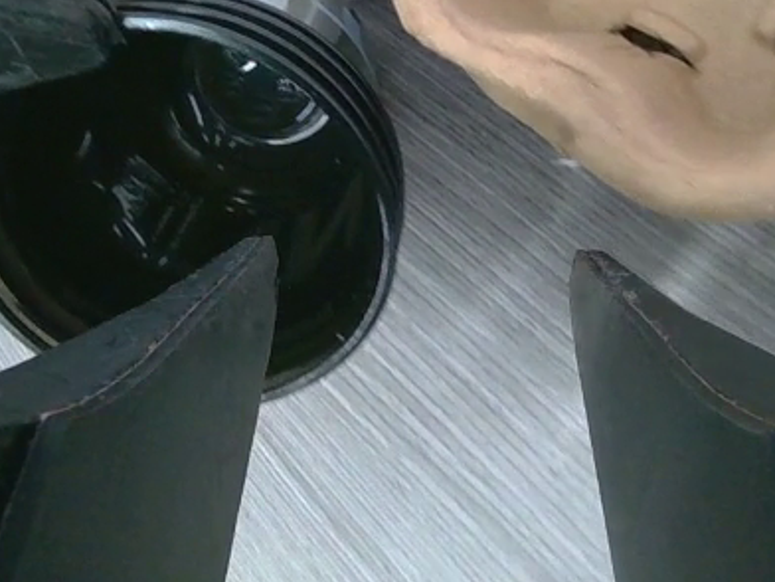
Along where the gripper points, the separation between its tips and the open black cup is 26 mm.
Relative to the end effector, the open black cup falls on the left.
